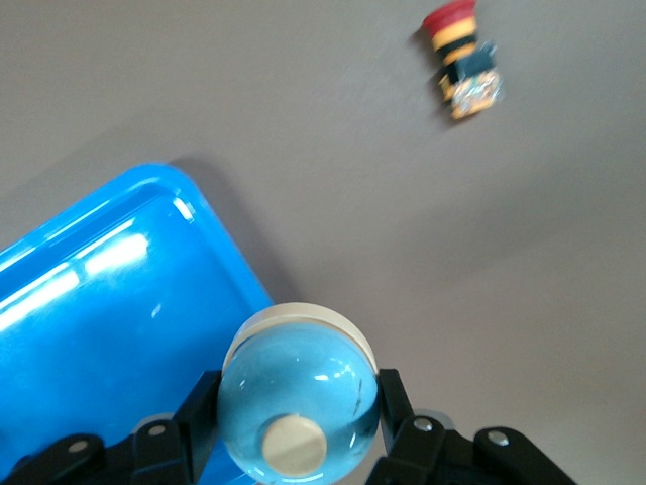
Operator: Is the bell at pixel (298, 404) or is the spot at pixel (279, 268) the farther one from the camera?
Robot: The spot at pixel (279, 268)
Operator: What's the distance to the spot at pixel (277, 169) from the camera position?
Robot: 0.314 m
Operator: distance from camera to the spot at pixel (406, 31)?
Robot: 0.302 m
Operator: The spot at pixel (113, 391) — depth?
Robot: 0.333 m
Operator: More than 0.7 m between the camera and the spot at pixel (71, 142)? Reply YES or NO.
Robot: NO
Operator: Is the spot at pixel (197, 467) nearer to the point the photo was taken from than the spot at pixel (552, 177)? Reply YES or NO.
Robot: YES
